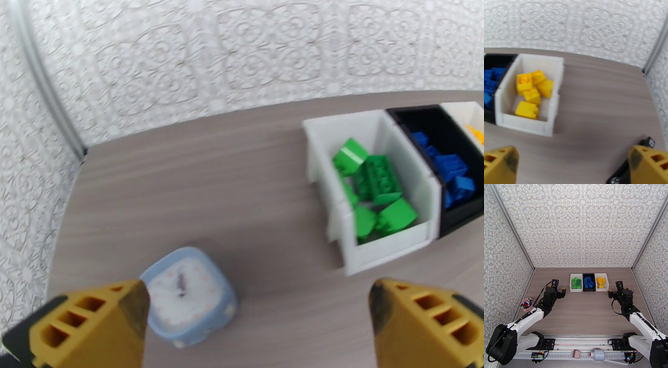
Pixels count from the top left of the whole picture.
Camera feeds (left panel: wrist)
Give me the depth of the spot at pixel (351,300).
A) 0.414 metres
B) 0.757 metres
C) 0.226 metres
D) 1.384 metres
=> C
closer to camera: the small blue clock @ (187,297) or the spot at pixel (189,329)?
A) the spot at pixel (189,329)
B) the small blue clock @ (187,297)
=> A
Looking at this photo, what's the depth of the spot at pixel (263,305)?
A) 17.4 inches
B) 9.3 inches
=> B
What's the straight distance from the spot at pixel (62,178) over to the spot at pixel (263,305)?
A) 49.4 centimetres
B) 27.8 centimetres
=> A
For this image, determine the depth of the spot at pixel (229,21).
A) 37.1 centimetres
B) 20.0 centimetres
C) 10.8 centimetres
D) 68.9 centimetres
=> A
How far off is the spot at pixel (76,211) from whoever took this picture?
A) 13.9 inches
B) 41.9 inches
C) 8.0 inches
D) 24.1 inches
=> A
